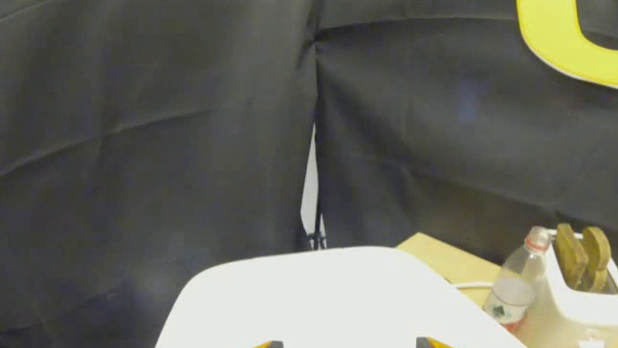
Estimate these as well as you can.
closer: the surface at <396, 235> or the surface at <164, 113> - the surface at <164, 113>
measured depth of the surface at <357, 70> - 698 millimetres
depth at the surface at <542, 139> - 431 millimetres
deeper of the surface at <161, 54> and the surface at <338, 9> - the surface at <338, 9>
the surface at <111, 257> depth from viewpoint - 555 millimetres
